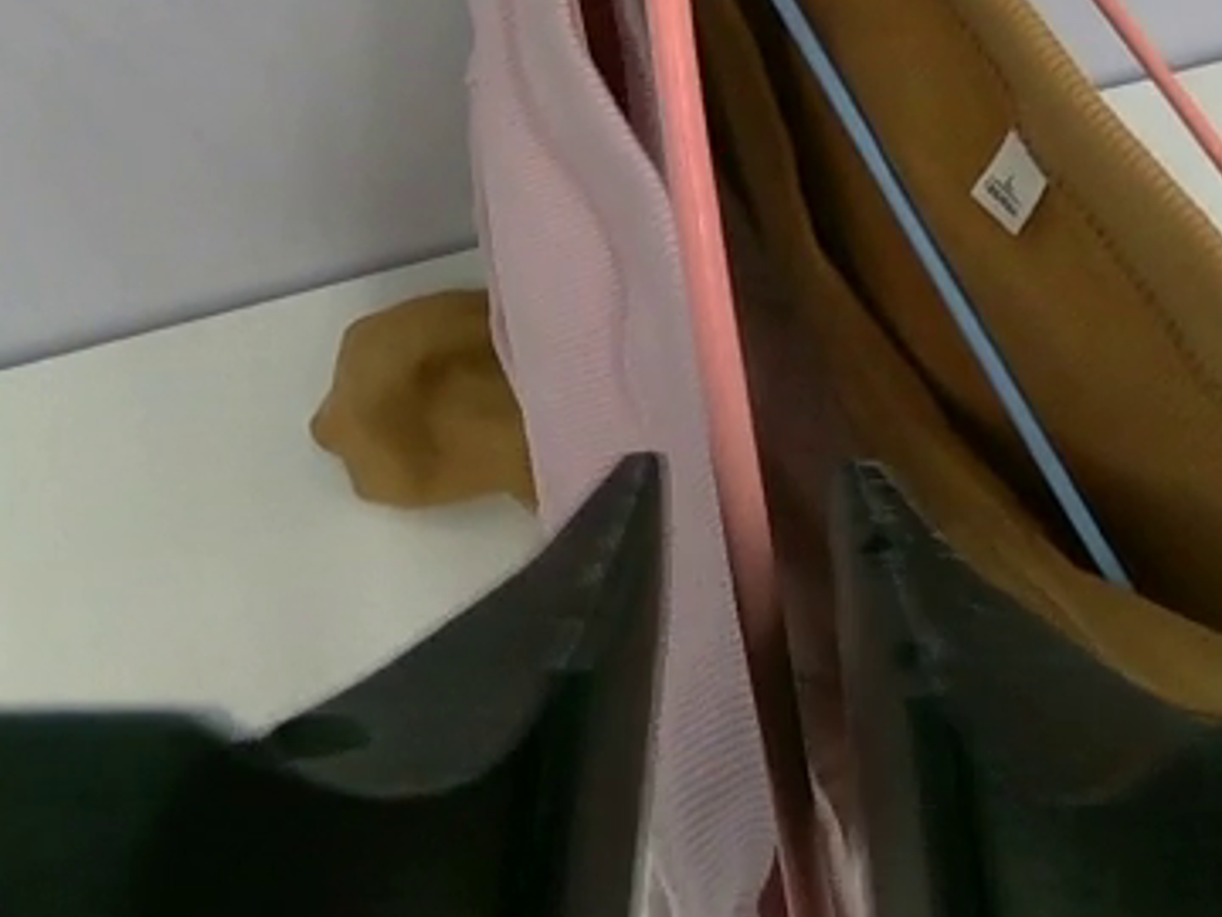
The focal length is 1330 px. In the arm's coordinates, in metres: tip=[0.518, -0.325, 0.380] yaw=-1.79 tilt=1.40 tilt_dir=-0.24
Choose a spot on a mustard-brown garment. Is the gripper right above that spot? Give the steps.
Mustard-brown garment: pixel (1047, 354)
Where the gripper would land: (643, 906)
Offset right in the picture ≈ 0.053 m
Offset up in the picture ≈ 0.052 m
Picture right, in the arm's axes = (cos(yaw), sin(yaw)) = (cos(-1.79), sin(-1.79)) = (-0.217, -0.976)
Picture up, in the arm's axes = (-sin(yaw), cos(yaw)) = (0.976, -0.217)
Move = offset right · picture right + offset up · picture up = 0.053 · (-0.217, -0.976) + 0.052 · (0.976, -0.217) = (0.039, -0.063) m
New position = tip + move = (0.518, -0.325) + (0.039, -0.063) = (0.557, -0.388) m
Length of the move = √(0.039² + (-0.063)²) = 0.074 m
Lined up (within 0.02 m)? 0.074 ≥ 0.02, so no
